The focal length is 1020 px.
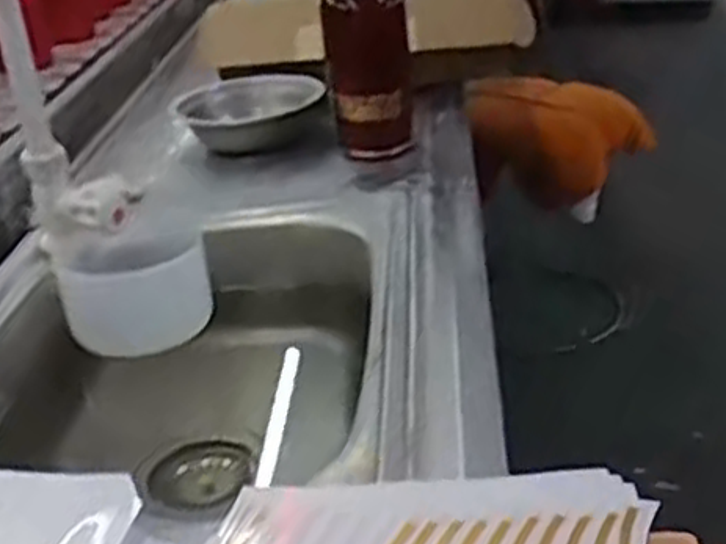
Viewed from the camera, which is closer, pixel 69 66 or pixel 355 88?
pixel 355 88

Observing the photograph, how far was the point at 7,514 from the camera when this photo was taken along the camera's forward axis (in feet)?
1.803

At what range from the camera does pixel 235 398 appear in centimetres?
90.1

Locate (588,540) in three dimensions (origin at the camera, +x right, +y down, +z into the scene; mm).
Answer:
(113, 134, 500)

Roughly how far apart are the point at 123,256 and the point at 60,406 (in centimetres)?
15.2

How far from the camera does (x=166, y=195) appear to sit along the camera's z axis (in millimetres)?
1031

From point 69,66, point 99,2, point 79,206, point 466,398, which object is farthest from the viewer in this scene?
point 99,2

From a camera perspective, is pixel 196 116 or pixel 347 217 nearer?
pixel 347 217

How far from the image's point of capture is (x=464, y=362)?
66.9cm

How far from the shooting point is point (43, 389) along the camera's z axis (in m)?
0.857

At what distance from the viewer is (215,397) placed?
896mm

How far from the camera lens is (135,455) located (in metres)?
0.871

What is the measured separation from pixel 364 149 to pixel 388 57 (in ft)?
0.331

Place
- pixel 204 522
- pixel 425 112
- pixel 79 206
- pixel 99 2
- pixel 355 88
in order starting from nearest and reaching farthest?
pixel 204 522
pixel 79 206
pixel 355 88
pixel 425 112
pixel 99 2

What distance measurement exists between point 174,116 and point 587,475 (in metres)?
0.724

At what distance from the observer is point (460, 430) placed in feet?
1.986

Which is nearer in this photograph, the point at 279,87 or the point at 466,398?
the point at 466,398

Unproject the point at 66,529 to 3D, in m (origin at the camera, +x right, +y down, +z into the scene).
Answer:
(-0.150, 0.131, 0.532)

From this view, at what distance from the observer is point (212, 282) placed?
0.913 metres

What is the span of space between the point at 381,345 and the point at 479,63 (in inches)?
24.68

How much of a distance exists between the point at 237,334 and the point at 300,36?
1.509ft

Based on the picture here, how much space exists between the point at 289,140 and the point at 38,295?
349 millimetres

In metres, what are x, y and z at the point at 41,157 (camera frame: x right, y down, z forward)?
(-0.260, -0.093, 0.865)
